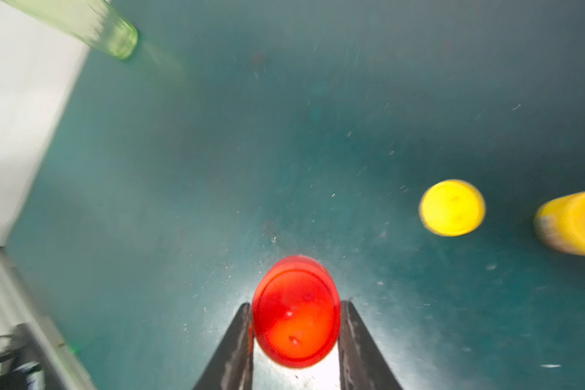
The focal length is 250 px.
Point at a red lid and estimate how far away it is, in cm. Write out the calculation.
Location: (295, 304)
Edges: (252, 311), (340, 311)
Span in pixels = 340 − 252 = 88 px
Actual span ≈ 3.0 cm
Distance = focal length × actual span ÷ span in pixels = 250 × 3.0 ÷ 88 = 8.5 cm
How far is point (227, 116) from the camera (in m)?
0.312
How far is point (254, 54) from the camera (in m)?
0.313
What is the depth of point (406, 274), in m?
0.201
